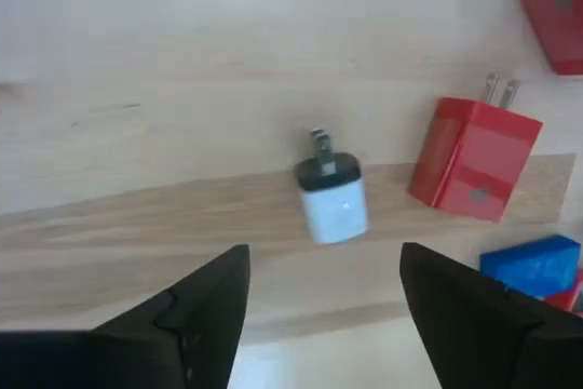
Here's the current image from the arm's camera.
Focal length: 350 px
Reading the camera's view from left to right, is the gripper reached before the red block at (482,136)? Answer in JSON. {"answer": "yes"}
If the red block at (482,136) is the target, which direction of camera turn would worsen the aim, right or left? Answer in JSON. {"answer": "left"}
